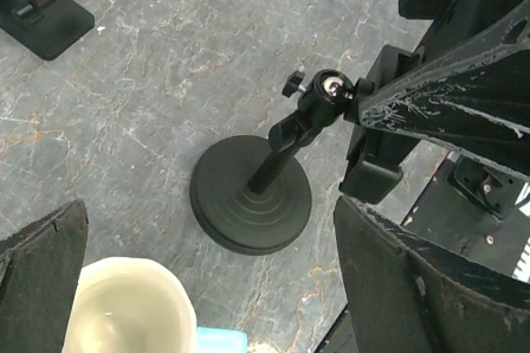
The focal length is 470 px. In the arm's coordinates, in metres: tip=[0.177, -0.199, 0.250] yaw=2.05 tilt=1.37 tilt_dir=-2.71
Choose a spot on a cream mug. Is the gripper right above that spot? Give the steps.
Cream mug: at (134, 338)
Going straight down, the gripper lands at: (165, 290)
Gap right in the picture ≈ -0.014 m
Gap up in the picture ≈ -0.021 m
Picture right, in the arm's axes = (cos(yaw), sin(yaw)) = (cos(2.05), sin(2.05)) = (-0.461, 0.887)
Picture up, in the arm's axes = (-sin(yaw), cos(yaw)) = (-0.887, -0.461)
Move = gap right × picture right + gap up × picture up = -0.014 × (-0.461, 0.887) + (-0.021) × (-0.887, -0.461) = (0.025, -0.003) m
Target = tip + move = (0.177, -0.199) + (0.025, -0.003) = (0.202, -0.202) m
Distance to move = √(0.025² + (-0.003)²) = 0.025 m
Lined up (within 0.02 m)? 0.025 ≥ 0.02, so no
